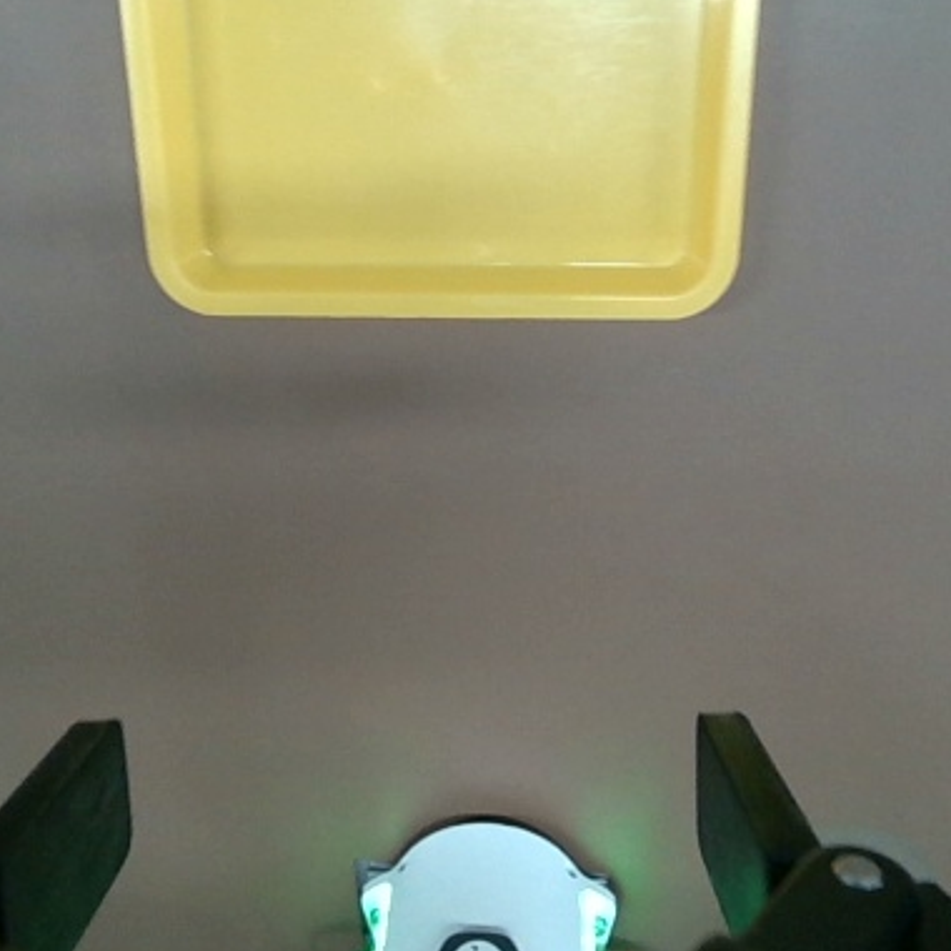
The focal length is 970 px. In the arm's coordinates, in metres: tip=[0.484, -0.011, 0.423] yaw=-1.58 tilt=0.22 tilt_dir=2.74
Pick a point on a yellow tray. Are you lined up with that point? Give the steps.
Yellow tray: at (439, 36)
Spot straight below the gripper: (511, 253)
Offset right in the picture ≈ -0.040 m
Offset up in the picture ≈ 0.121 m
Picture right, in the arm's axes = (cos(yaw), sin(yaw)) = (cos(-1.58), sin(-1.58)) = (-0.009, -1.000)
Picture up, in the arm's axes = (-sin(yaw), cos(yaw)) = (1.000, -0.009)
Move = offset right × picture right + offset up × picture up = -0.040 × (-0.009, -1.000) + 0.121 × (1.000, -0.009) = (0.121, 0.039) m
Goal = tip + move = (0.484, -0.011) + (0.121, 0.039) = (0.605, 0.028) m
Distance to move = √(0.121² + 0.039²) = 0.127 m
Lined up (within 0.02 m)? 0.127 ≥ 0.02, so no
